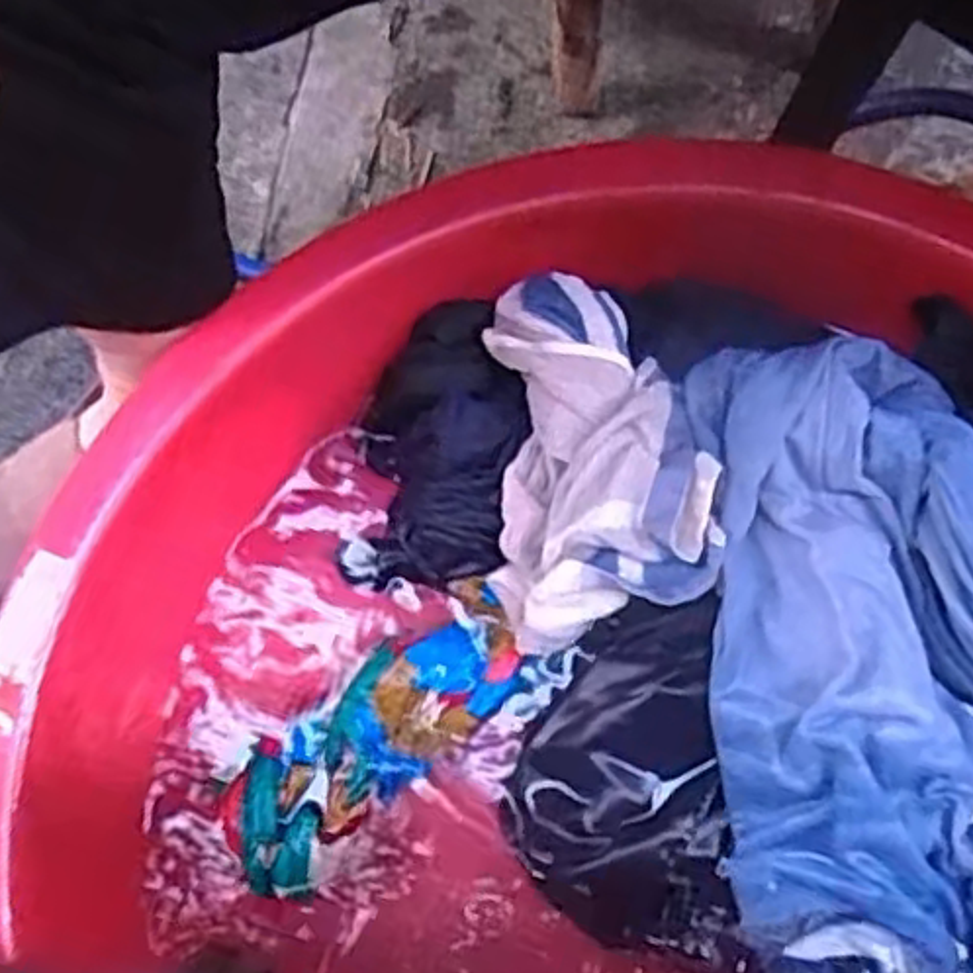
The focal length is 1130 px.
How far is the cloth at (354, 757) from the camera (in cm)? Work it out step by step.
Edges: (236, 856), (499, 604)
Real span ~ 20.7 cm
Span in pixels = sqrt((499 - 236)**2 + (856 - 604)**2) = 364 px
Depth = focal length * real span / span in pixels = 1130 * 20.7 / 364 = 64.3 cm
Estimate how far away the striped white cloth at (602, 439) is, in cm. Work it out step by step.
Edges: (548, 271), (563, 648)
Real span ~ 20.9 cm
Span in pixels = sqrt((563 - 548)**2 + (648 - 271)**2) = 377 px
Depth = focal length * real span / span in pixels = 1130 * 20.9 / 377 = 62.6 cm
